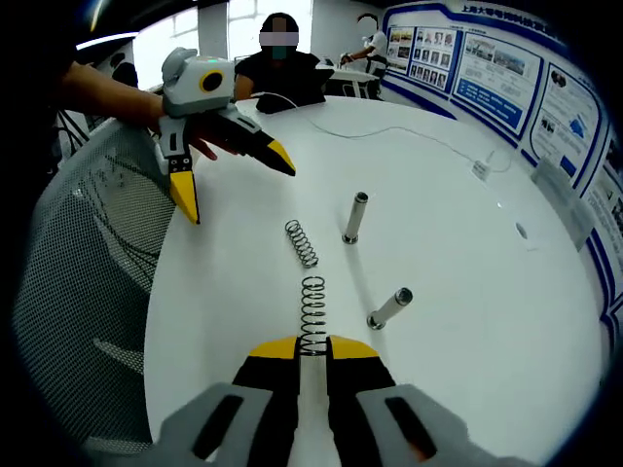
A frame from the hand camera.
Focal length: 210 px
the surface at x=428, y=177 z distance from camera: 31 centimeters
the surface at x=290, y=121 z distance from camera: 42 centimeters
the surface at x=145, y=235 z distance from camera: 20 centimeters
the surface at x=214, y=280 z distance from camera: 18 centimeters
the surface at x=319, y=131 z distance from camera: 39 centimeters
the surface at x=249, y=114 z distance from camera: 47 centimeters
